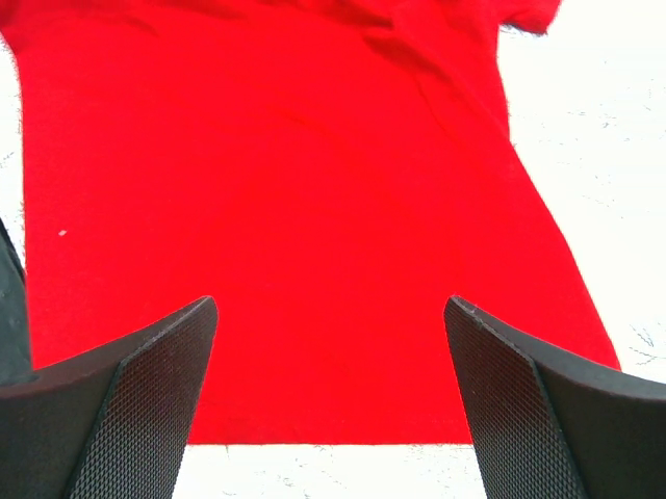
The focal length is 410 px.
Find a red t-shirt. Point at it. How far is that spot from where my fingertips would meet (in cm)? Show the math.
Where the fingertips would meet: pixel (329, 306), depth ≈ 14.9 cm
Red t-shirt: pixel (304, 161), depth ≈ 31.8 cm
Forward = object depth − fingertip depth = 31.8 − 14.9 = 16.9 cm
Right of the fingertips ≈ -2.1 cm
Down from the fingertips ≈ -9.1 cm
Total distance = √(forward² + right² + down²) = √(16.9² + (-2.1)² + (-9.1)²) = 19.3 cm
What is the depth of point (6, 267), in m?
0.299
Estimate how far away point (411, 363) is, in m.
0.286
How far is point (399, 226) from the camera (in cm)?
30.8
